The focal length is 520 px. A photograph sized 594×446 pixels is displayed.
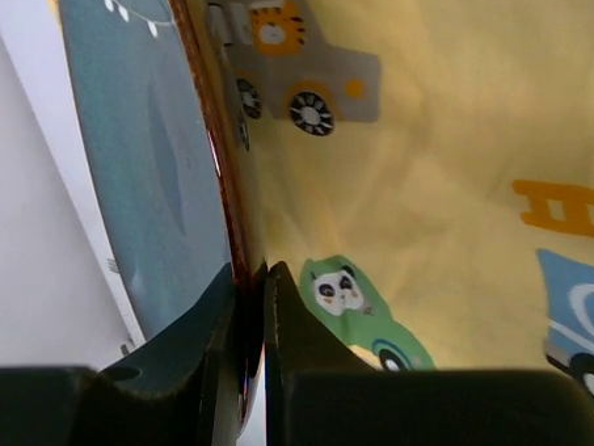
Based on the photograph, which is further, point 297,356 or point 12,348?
point 12,348

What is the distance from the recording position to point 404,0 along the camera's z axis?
0.140 meters

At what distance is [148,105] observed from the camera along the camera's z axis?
21.6 centimetres

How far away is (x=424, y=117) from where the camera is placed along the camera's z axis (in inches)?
6.06

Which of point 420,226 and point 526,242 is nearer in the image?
point 526,242

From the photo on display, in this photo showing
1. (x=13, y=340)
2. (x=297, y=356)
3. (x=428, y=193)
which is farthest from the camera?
(x=13, y=340)

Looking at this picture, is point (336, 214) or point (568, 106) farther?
point (336, 214)

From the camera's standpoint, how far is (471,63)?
0.134 m

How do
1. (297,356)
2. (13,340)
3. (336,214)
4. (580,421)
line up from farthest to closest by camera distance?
1. (13,340)
2. (336,214)
3. (297,356)
4. (580,421)

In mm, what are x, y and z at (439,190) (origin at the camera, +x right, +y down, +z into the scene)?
(44, -10, 162)

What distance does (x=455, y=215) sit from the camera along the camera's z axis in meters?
0.163

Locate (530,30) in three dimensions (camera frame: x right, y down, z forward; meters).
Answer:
(0.053, -0.044, 0.118)

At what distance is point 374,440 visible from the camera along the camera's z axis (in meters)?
0.031

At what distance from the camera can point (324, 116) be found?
18.6 centimetres

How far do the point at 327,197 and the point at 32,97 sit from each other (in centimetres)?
50.4

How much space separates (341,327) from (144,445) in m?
0.201

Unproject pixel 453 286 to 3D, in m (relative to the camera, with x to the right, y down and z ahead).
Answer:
(0.053, 0.021, 0.179)

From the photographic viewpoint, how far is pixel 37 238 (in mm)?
652

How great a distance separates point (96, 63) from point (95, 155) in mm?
55

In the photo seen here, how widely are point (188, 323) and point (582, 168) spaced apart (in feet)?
0.317

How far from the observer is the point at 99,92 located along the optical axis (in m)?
0.245

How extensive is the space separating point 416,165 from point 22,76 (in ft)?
1.804
